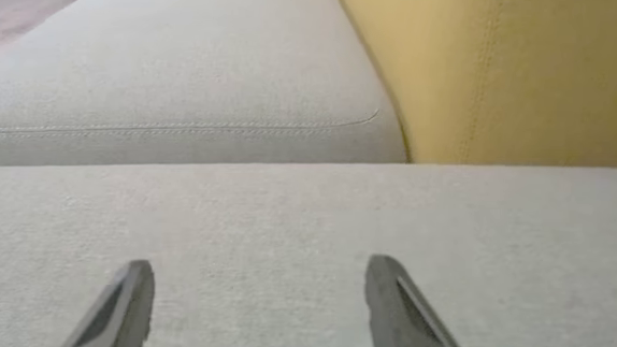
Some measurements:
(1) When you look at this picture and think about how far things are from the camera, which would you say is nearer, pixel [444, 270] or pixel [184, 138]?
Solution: pixel [444, 270]
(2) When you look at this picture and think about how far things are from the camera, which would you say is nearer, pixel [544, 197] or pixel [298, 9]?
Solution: pixel [544, 197]
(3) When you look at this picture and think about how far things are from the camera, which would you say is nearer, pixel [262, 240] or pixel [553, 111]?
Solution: pixel [262, 240]
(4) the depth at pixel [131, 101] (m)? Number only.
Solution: 0.553
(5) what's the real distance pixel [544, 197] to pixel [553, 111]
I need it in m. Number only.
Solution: 0.170
